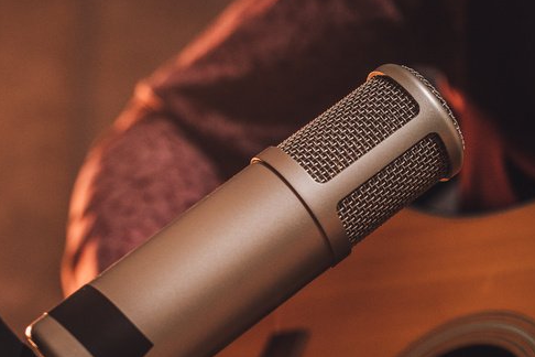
The additional distance from the camera to the surface at (521, 50), beyond the condenser microphone @ (250, 245), is 0.41m.
The camera sees the microphone grille @ (350, 128) at a depth of 0.56m.
The surface at (521, 117) appears at a camera distance of 0.96m.
The depth at the surface at (178, 352) is 0.54m.
The estimated distance from the condenser microphone @ (250, 245) to the surface at (229, 229) is 0.01m.
The surface at (229, 229) is at a depth of 0.54m.
